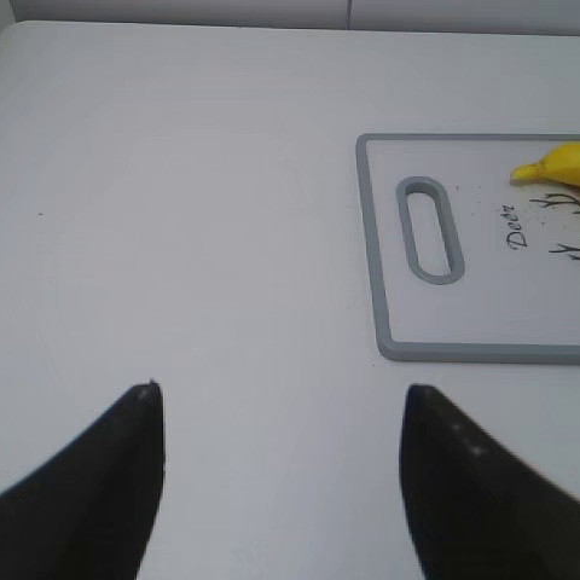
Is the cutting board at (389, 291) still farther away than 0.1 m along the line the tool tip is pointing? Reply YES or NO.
YES

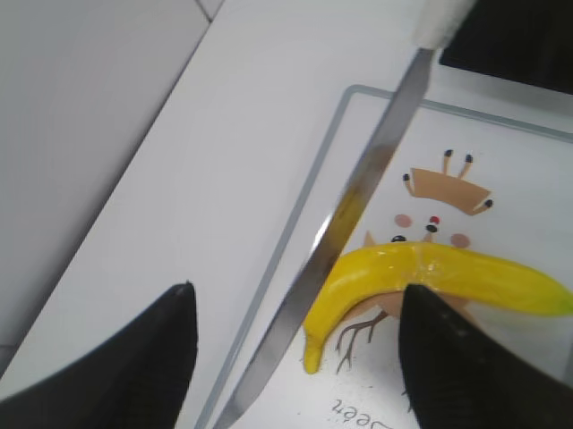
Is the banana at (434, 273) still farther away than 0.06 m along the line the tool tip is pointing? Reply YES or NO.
YES

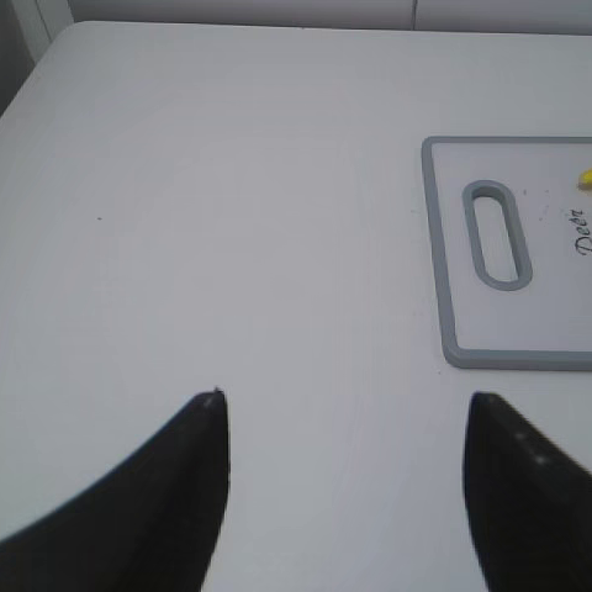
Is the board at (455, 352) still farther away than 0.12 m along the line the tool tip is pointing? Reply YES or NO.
YES

